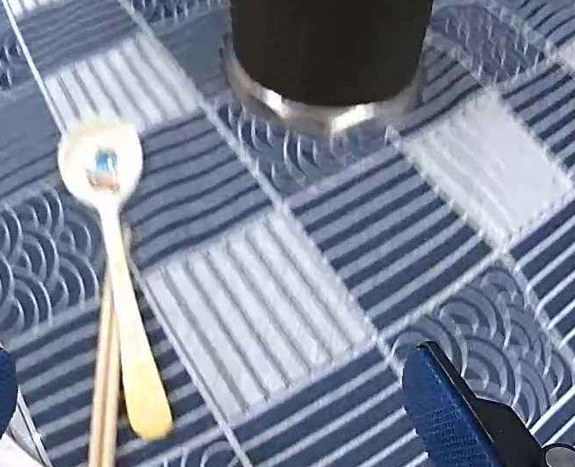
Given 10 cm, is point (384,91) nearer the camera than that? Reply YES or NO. NO
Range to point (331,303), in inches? 9.1 in
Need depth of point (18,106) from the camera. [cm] 27.8 cm
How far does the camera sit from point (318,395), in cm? 21.1 cm
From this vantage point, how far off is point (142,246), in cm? 23.9 cm
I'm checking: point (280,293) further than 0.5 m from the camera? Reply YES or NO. NO
